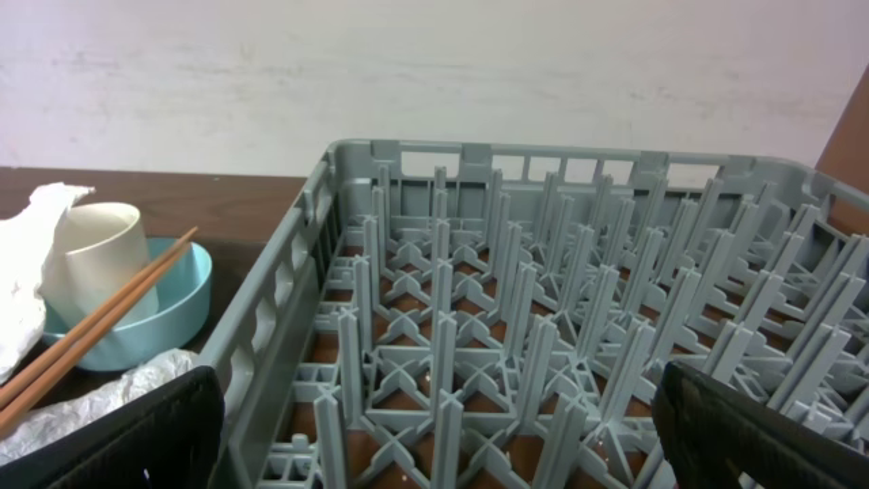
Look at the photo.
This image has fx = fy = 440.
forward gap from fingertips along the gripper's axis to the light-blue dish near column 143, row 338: 6.2 inches.
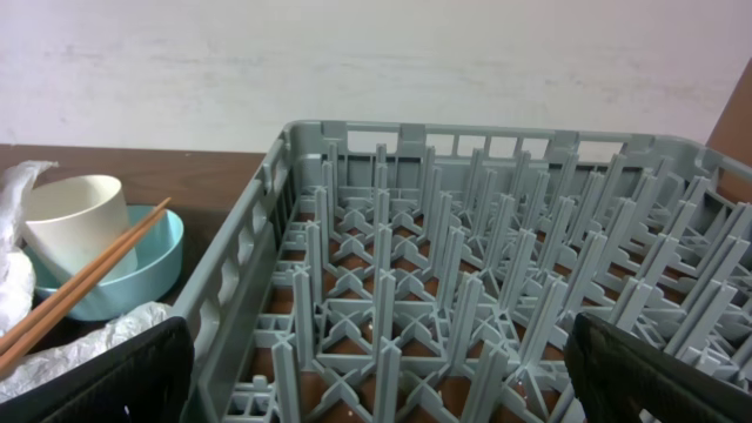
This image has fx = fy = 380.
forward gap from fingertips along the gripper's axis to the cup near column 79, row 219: 6.8 inches.
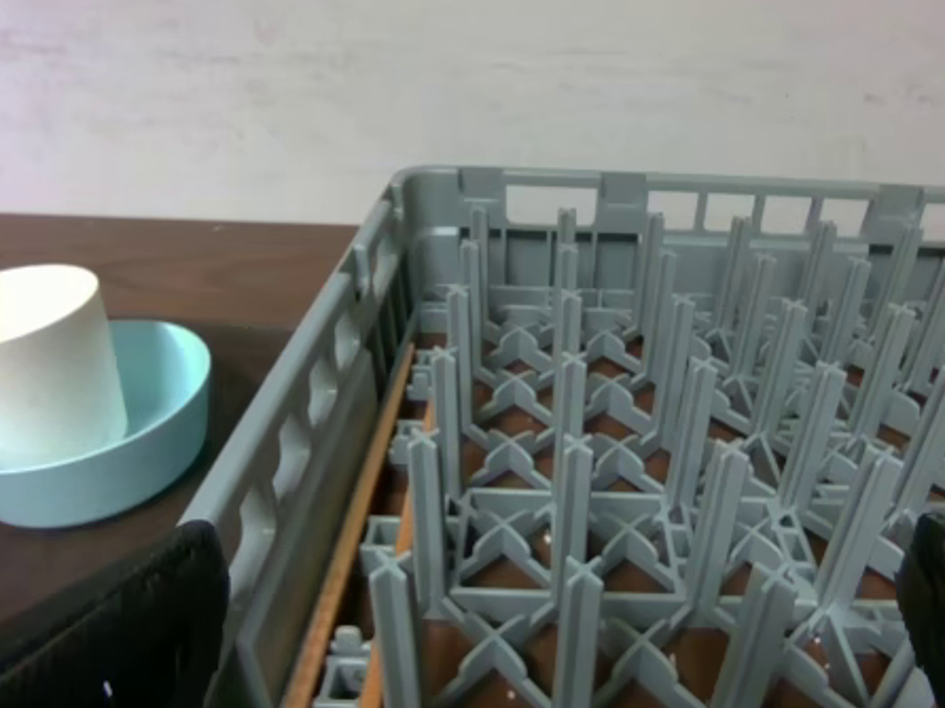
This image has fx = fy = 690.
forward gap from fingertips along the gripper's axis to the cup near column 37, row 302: 8.6 inches.
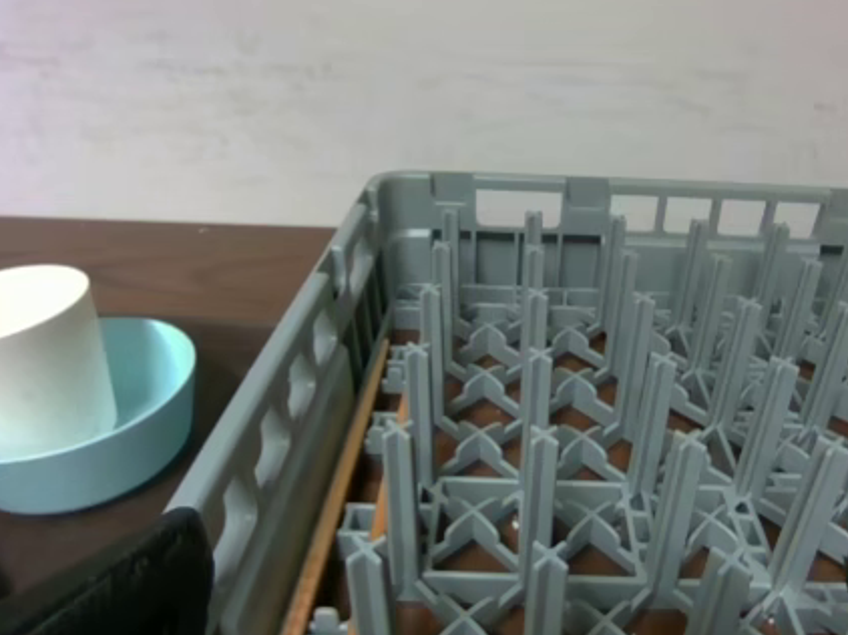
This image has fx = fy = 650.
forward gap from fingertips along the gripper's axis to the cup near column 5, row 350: 6.7 inches.
